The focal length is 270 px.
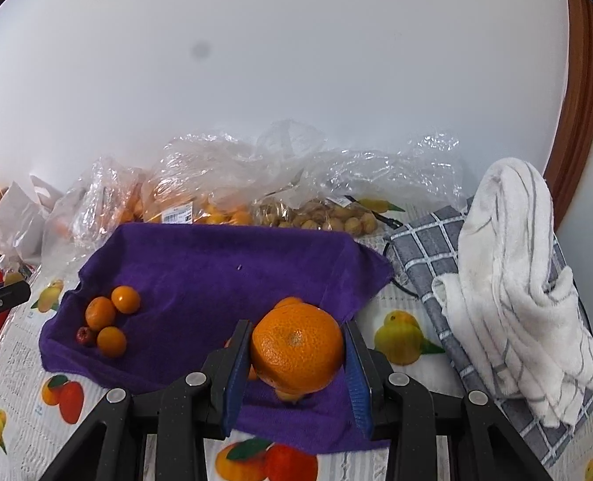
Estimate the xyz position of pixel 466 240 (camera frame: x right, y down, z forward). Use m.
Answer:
(0.196, -0.003, 0.271)

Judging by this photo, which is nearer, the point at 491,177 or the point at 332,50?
the point at 491,177

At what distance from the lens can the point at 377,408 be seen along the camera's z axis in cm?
6.5

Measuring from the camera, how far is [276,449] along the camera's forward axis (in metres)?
0.169

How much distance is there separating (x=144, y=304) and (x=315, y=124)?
0.330 m

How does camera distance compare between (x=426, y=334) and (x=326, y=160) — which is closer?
(x=426, y=334)

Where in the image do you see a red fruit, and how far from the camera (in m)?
(85,335), 0.221 m

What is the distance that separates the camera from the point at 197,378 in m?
0.073

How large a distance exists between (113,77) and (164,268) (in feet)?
1.140

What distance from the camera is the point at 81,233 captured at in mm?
346

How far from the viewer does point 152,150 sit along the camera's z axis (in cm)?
40.8

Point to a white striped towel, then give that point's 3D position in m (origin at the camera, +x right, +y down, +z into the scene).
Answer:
[517, 277], at (0.191, 0.028, 0.176)

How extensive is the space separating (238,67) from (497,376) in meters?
0.469

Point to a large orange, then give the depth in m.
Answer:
(297, 347), 0.096 m

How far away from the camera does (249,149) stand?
350mm

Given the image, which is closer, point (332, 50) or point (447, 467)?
point (447, 467)

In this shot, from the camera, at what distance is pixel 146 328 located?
25.0cm

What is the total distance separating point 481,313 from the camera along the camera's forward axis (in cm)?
19.5

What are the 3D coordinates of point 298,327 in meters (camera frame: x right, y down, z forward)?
(0.001, 0.034, 0.101)

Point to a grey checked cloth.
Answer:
[420, 250]

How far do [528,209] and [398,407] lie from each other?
0.230 m
